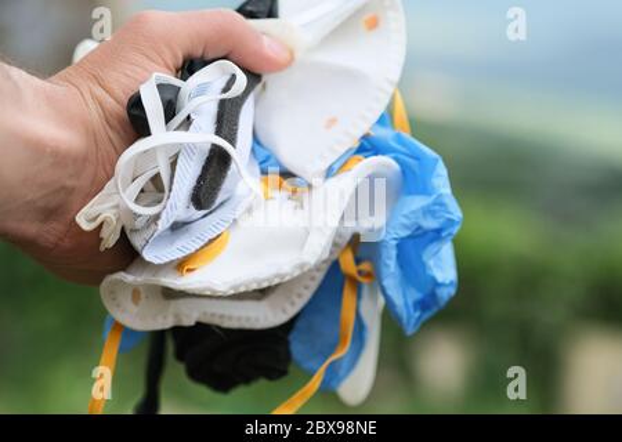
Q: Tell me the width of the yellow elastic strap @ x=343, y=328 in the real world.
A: Around 0.6 cm across.
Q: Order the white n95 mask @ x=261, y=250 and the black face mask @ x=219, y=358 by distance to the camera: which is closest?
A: It looks like the white n95 mask is nearer.
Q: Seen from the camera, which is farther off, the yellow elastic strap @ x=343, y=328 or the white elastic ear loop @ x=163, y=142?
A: The yellow elastic strap is further away.
